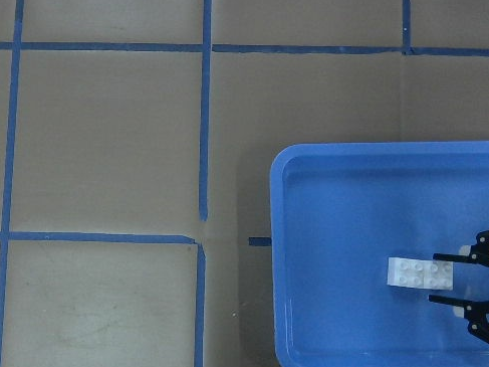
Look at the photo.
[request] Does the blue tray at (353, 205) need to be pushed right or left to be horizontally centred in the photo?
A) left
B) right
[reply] A)
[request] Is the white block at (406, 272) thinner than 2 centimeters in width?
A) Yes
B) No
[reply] B)
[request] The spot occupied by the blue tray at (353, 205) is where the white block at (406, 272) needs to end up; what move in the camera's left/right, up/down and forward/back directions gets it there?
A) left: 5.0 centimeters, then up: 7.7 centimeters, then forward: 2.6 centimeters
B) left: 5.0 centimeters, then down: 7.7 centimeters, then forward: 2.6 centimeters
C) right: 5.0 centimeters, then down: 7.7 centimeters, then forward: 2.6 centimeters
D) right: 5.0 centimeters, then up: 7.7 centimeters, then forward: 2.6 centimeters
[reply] A)
